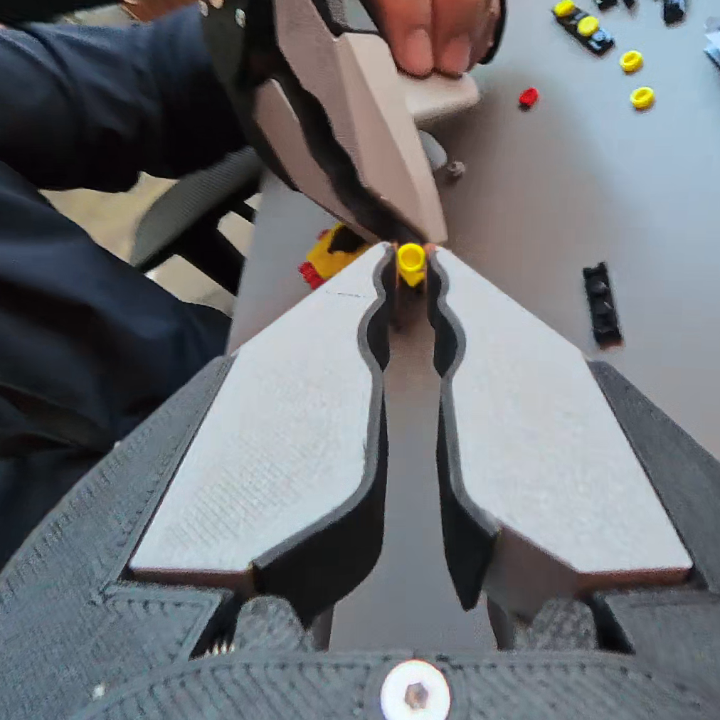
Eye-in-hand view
Q1. Quick one: depth of the spot at pixel (97, 198)?
A1. around 113.5in

Q2. So how far away from us is the spot at pixel (494, 633) in this picture?
A2. around 6.7in

Q3. For this image, determine the depth of the spot at pixel (296, 565).
A3. around 2.7in

Q4. So how far away from us is the spot at pixel (686, 343) in this picture?
A4. around 6.3in

